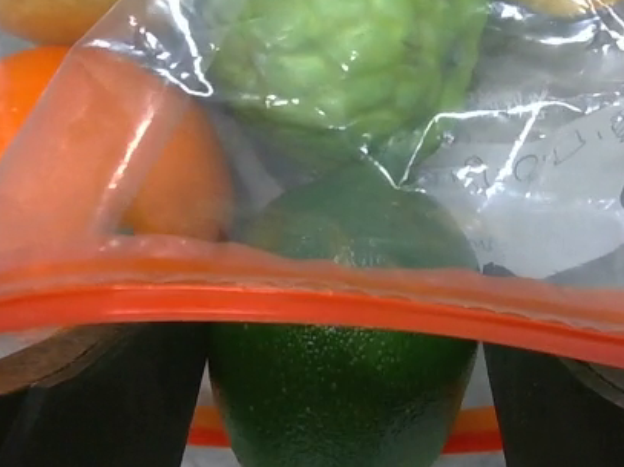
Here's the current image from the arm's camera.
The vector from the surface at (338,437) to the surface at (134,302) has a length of 1.9 inches.
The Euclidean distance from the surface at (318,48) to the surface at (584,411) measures 4.2 inches.
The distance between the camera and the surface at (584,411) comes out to 2.9 inches.
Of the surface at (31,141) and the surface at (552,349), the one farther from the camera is the surface at (31,141).
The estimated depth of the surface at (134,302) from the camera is 4.1 inches.
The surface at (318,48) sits 5.9 inches from the camera.
